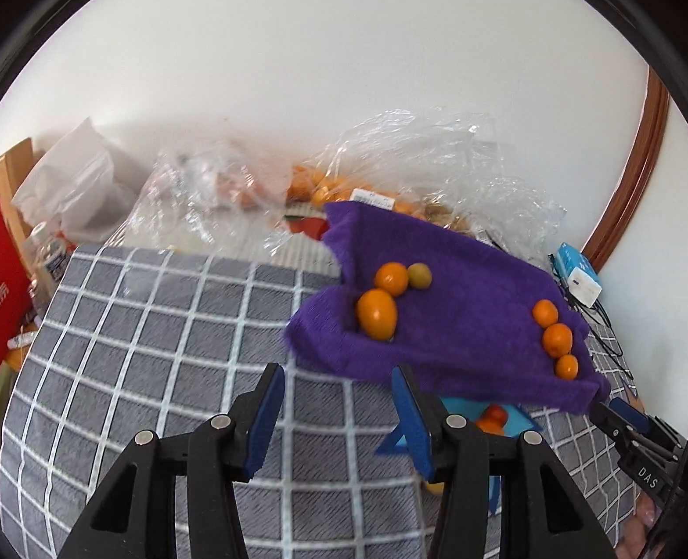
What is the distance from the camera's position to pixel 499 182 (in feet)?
1.219

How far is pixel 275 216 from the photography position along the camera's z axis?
0.241 metres

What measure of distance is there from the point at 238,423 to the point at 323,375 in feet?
0.389

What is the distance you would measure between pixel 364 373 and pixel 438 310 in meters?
0.116

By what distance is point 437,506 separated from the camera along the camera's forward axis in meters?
0.123

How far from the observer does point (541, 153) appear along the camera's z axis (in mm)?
376

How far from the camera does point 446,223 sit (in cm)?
35.7

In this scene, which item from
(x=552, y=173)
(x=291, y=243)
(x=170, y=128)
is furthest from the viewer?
(x=552, y=173)

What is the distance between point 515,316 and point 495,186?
21.8 cm

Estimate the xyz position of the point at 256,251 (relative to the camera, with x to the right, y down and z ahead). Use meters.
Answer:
(-0.083, -0.027, 0.245)

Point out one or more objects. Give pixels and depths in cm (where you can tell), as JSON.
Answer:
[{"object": "red box", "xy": [5, 295]}, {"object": "purple towel", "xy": [466, 312], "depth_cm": 26.4}, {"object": "grey checked cloth", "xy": [166, 329], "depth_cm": 17.3}, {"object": "greenish fruit", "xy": [419, 275], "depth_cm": 26.1}]

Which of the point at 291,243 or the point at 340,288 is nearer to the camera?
the point at 340,288

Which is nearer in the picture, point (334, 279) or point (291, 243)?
point (334, 279)

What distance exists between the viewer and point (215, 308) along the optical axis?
0.650 ft

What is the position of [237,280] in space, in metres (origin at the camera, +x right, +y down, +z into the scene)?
(-0.092, 0.000, 0.220)

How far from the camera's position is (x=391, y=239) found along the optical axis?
31.7 centimetres

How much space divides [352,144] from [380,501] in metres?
0.394

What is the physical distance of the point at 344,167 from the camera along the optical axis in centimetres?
35.2
